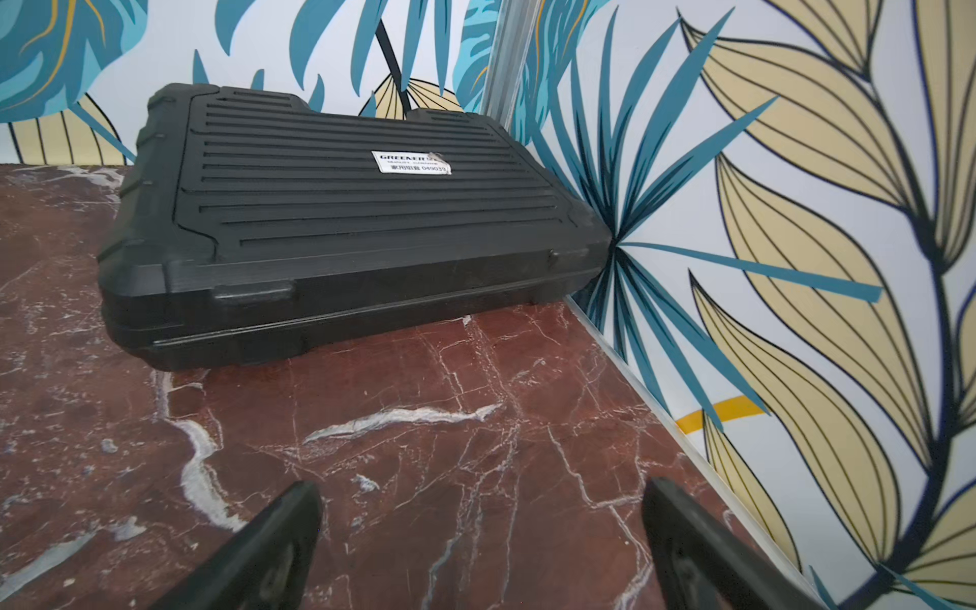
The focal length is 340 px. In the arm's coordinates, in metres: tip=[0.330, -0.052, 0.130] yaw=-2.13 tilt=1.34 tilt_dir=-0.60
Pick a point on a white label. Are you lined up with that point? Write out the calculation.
White label: at (410, 161)
Going straight down, the gripper lands at: (433, 601)
Offset right in the image ≈ -0.066 m
Offset up in the image ≈ 0.279 m
Image right, in the arm's axes = (cos(yaw), sin(yaw)) = (cos(-2.13), sin(-2.13)) = (-0.531, -0.848)
Image up, in the arm's axes = (-sin(yaw), cos(yaw)) = (0.848, -0.531)
Move = offset right * image right + offset up * image up = -0.066 * (-0.531, -0.848) + 0.279 * (0.848, -0.531) = (0.272, -0.092) m
Target = tip + move = (0.330, -0.052) + (0.272, -0.092) = (0.602, -0.144) m
Distance to move = sqrt(0.272^2 + (-0.092)^2) = 0.287 m
Lined up (within 0.02 m)? 0.287 >= 0.02, so no
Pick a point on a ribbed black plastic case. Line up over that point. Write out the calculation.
Ribbed black plastic case: at (338, 227)
Going straight down, the gripper lands at: (433, 601)
Offset right in the image ≈ -0.094 m
Offset up in the image ≈ 0.163 m
Image right, in the arm's axes = (cos(yaw), sin(yaw)) = (cos(-2.13), sin(-2.13)) = (-0.531, -0.848)
Image up, in the arm's axes = (-sin(yaw), cos(yaw)) = (0.848, -0.531)
Move = offset right * image right + offset up * image up = -0.094 * (-0.531, -0.848) + 0.163 * (0.848, -0.531) = (0.188, -0.007) m
Target = tip + move = (0.330, -0.052) + (0.188, -0.007) = (0.518, -0.059) m
Distance to move = sqrt(0.188^2 + (-0.007)^2) = 0.188 m
Lined up already (within 0.02 m)? 0.188 >= 0.02, so no
